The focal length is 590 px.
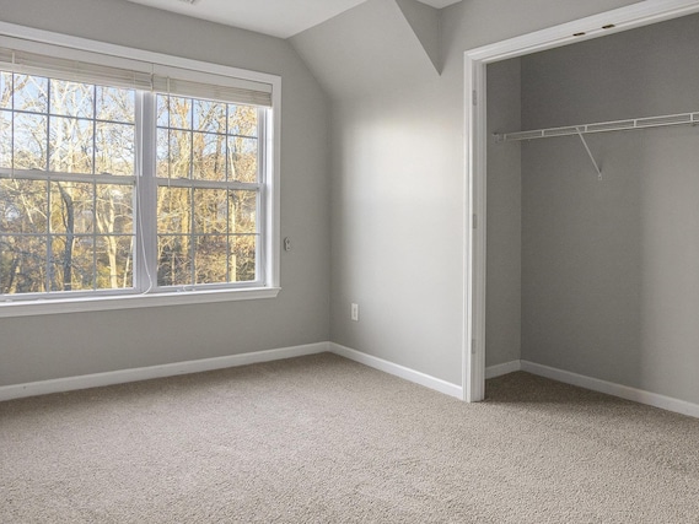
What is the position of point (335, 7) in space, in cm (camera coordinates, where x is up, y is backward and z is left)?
(164, -379, 9)

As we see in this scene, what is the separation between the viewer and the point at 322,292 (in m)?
4.79

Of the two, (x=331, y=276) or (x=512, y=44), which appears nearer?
(x=512, y=44)

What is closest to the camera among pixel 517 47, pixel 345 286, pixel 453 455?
pixel 453 455

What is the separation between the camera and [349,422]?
125 inches

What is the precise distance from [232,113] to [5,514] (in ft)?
9.72

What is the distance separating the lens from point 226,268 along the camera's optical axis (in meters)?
4.37

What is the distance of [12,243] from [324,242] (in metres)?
2.19

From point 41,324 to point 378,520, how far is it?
8.19 feet

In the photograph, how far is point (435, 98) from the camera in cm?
376

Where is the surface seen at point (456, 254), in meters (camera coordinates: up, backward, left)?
(0.05, -3.66, -0.67)

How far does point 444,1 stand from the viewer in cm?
355

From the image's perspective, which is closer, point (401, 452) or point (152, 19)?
point (401, 452)

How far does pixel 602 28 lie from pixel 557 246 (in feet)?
5.17

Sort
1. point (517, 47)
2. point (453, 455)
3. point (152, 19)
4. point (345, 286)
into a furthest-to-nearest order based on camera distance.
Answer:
1. point (345, 286)
2. point (152, 19)
3. point (517, 47)
4. point (453, 455)

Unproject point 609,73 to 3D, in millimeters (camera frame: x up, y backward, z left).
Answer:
(1188, -3657, -1635)

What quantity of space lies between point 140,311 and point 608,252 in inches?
121

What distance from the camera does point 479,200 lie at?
353 centimetres

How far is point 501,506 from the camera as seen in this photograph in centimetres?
224

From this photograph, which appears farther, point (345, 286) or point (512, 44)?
point (345, 286)

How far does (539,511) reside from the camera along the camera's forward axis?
2196mm

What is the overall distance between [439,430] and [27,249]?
2636mm

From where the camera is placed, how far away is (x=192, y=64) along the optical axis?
158 inches
